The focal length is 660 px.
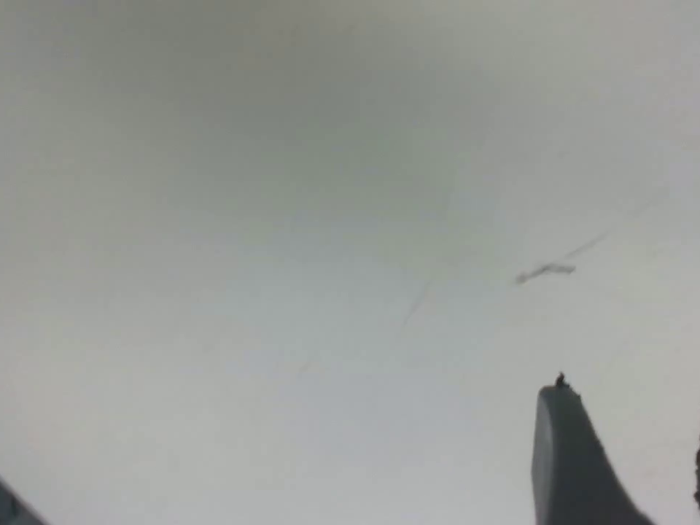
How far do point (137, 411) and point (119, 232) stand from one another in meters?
0.07

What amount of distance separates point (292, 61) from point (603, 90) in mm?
109

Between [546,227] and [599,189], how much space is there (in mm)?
19

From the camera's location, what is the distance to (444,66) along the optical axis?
220 mm

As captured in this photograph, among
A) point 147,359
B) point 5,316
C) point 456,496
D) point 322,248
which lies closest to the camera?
point 456,496

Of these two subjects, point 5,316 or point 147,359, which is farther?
point 5,316

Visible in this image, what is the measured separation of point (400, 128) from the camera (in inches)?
8.87

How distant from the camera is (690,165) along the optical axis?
0.616 ft

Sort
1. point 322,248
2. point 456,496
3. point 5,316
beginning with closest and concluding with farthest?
point 456,496 < point 322,248 < point 5,316

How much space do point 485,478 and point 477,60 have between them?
13.5 centimetres

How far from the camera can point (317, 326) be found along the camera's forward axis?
0.775 feet

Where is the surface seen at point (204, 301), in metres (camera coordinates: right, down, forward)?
(-0.056, 0.015, 0.256)

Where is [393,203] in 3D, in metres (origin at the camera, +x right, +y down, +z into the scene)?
(0.015, -0.020, 0.226)

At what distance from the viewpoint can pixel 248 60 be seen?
25.2 centimetres

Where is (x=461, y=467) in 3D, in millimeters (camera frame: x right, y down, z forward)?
(36, 67, 213)

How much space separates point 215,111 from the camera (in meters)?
0.26

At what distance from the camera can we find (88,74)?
0.933 feet

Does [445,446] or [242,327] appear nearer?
[445,446]

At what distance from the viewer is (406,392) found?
0.22m

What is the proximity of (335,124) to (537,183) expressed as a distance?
7.4 cm

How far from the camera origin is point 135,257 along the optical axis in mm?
270

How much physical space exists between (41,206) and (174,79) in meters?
0.08

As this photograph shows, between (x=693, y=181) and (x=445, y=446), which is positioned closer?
(x=693, y=181)
